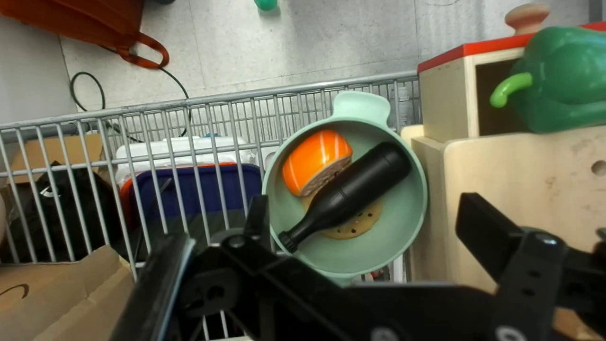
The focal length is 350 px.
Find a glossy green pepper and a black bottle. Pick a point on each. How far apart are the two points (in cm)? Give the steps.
Glossy green pepper: at (554, 88), depth ≈ 15.4 cm
Black bottle: at (379, 169), depth ≈ 24.8 cm
Gap in the image plane ≈ 6.7 cm
Depth gap = 24.8 − 15.4 = 9.4 cm
Straight-line distance = √(gap in the image plane² + depth gap²) = √(6.7² + 9.4²) = 11.5 cm
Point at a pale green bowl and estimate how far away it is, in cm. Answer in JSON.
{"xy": [346, 258], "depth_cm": 27.3}
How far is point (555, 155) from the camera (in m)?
0.176
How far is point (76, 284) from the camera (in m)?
0.277
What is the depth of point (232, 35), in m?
0.955
